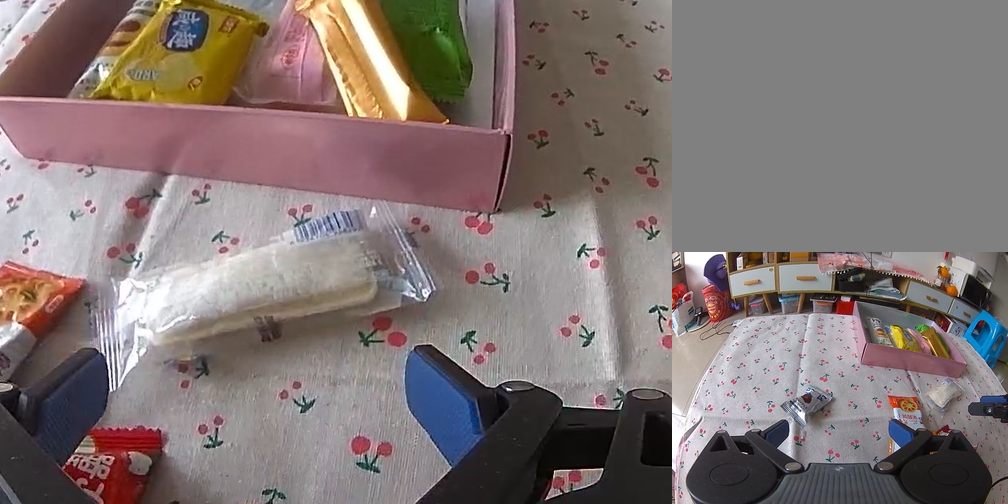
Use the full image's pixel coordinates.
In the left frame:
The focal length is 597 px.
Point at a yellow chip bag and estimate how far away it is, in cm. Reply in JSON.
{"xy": [181, 55], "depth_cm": 26.7}
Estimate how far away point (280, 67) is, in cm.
27.0
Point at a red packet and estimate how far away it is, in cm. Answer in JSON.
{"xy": [113, 470], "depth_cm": 17.2}
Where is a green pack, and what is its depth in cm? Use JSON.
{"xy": [424, 23], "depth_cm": 24.7}
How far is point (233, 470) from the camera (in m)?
0.18
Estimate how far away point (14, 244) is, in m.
0.27
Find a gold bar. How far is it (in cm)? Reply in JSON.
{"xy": [364, 55], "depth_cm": 24.4}
